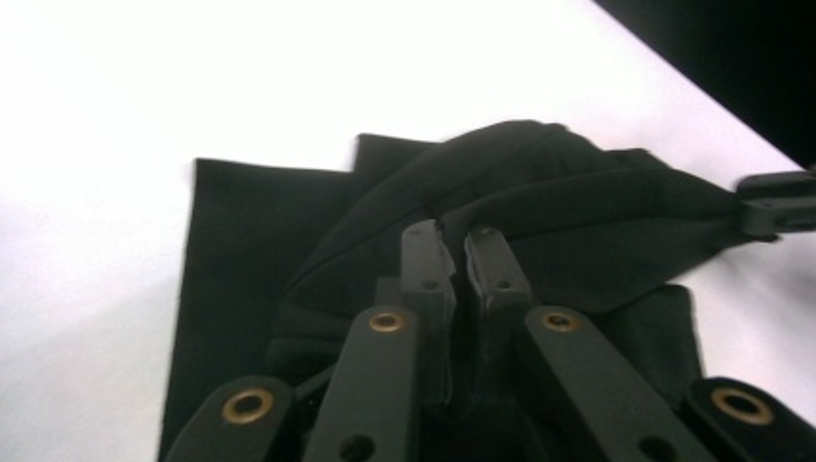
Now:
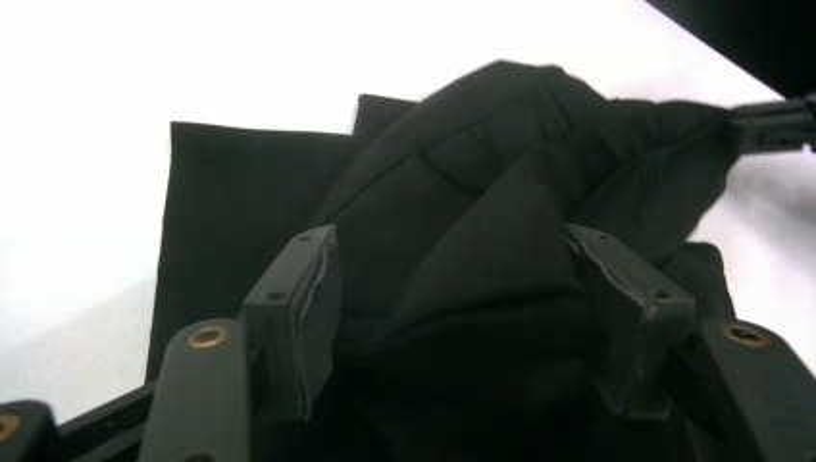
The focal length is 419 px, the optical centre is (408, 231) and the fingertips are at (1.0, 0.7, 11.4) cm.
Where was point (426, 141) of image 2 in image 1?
[432, 192]
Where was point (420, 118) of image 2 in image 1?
[428, 168]
